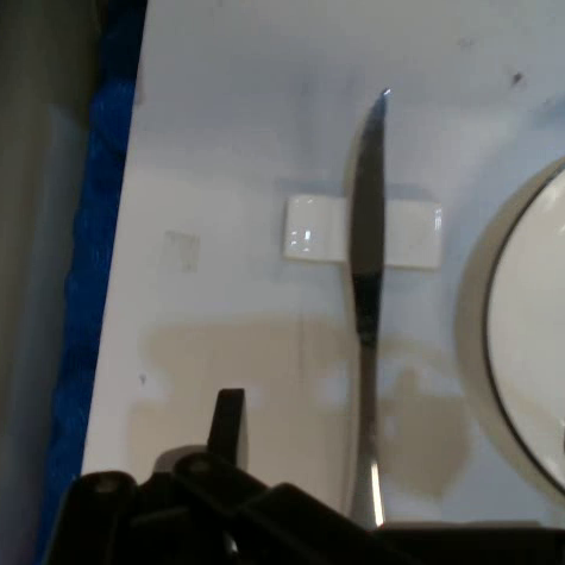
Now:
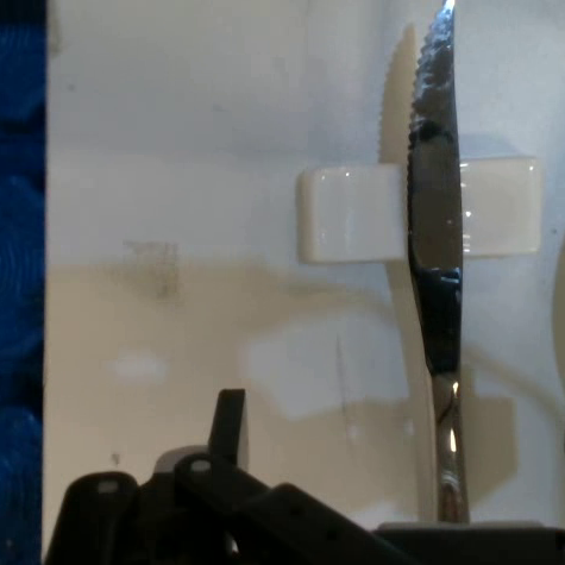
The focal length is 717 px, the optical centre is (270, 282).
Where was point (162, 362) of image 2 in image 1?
[180, 317]
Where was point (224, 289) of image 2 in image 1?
[227, 272]
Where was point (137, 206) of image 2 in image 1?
[177, 209]
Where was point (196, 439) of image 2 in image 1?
[197, 374]
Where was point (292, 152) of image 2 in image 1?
[283, 184]
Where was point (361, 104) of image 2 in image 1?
[332, 156]
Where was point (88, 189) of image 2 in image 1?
[148, 195]
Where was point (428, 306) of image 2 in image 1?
[359, 297]
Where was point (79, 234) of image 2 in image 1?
[138, 224]
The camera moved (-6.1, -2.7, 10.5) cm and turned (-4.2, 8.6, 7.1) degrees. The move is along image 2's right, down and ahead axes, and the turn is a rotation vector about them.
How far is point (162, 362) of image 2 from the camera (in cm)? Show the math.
Same point in image 1: (180, 317)
Lens distortion: small
Without the rotation = (180, 317) rotated by (4.2, -8.6, -7.1) degrees = (70, 283)
Parallax in x = 70 - 162 = -92 px
Pixels from centre = 70 - 270 = -200 px
Depth = (focal length * move right - pixels from centre * move ahead) / parallax = (717 * (-6.1) - (-200) * 10.5) / (-92) = (-4373.7 - (-2100)) / (-92) = -2273.7 / (-92) = 24.7 cm
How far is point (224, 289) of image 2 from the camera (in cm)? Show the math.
Same point in image 1: (227, 272)
Lens distortion: small
Without the rotation = (227, 272) rotated by (4.2, -8.6, -7.1) degrees = (113, 231)
Parallax in x = 113 - 224 = -111 px
Pixels from centre = 113 - 270 = -157 px
Depth = (focal length * move right - pixels from centre * move ahead) / parallax = (717 * (-6.1) - (-157) * 10.5) / (-111) = (-4373.7 - (-1648.5)) / (-111) = -2725.2 / (-111) = 24.6 cm
